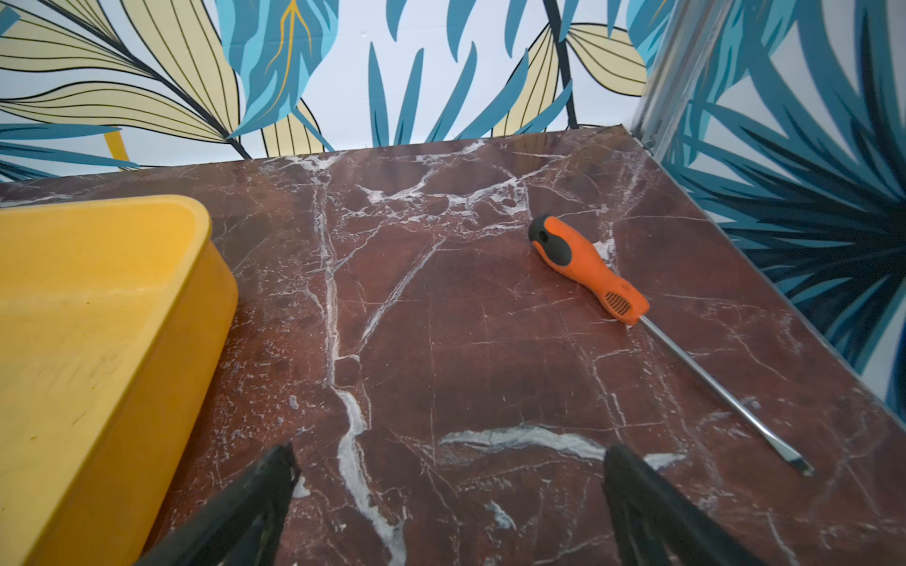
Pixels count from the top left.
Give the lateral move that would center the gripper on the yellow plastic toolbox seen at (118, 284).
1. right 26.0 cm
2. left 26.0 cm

2

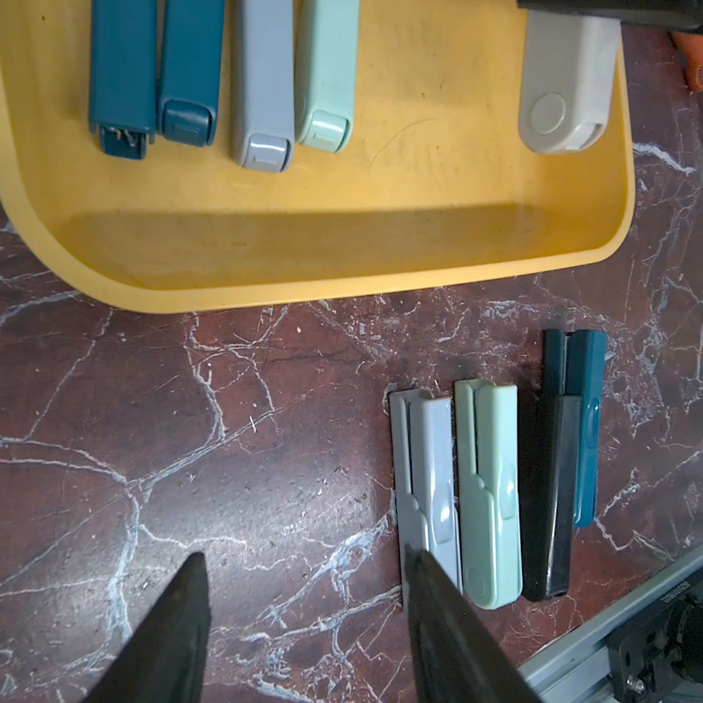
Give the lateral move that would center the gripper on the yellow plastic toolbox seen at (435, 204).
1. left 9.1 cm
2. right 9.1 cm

2

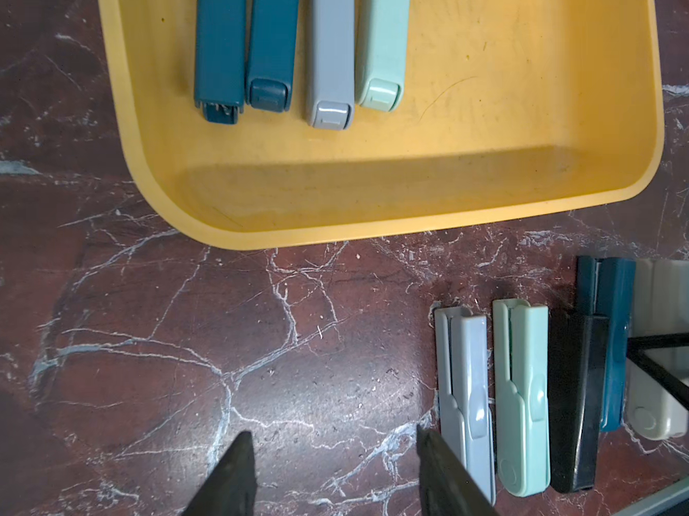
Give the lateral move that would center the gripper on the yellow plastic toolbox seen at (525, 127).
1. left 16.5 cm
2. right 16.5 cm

2

